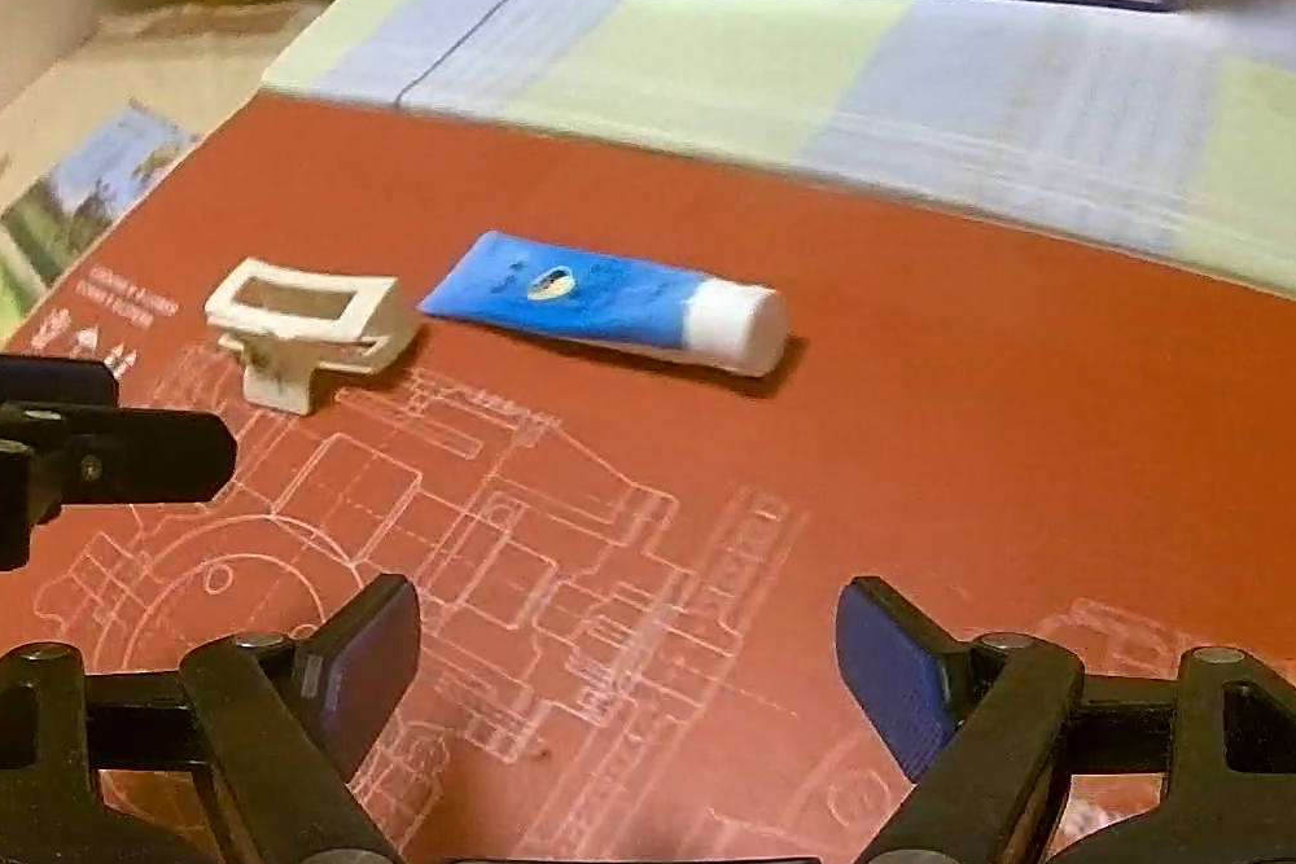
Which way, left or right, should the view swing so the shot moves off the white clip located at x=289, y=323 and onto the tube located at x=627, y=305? Right.
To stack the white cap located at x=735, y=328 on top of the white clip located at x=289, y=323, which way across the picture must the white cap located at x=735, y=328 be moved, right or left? Left.
